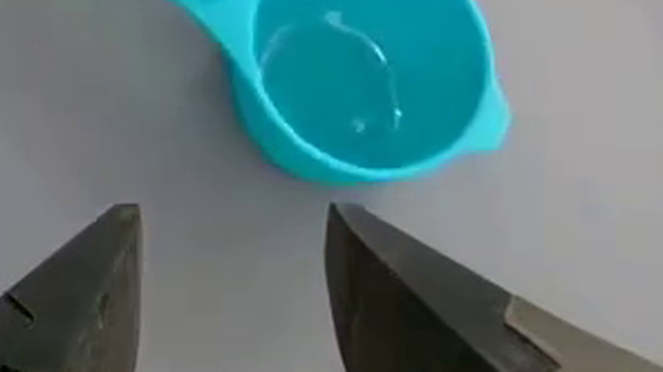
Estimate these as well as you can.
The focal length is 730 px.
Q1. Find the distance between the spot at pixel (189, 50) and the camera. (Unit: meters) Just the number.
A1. 0.215

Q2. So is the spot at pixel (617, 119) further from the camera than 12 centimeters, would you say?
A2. yes

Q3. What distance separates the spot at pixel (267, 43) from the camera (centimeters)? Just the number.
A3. 21.8

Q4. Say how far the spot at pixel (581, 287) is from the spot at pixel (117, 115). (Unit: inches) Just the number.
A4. 5.8

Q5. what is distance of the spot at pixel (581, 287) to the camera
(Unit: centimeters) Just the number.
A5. 24.2

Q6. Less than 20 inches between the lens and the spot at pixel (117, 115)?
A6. yes

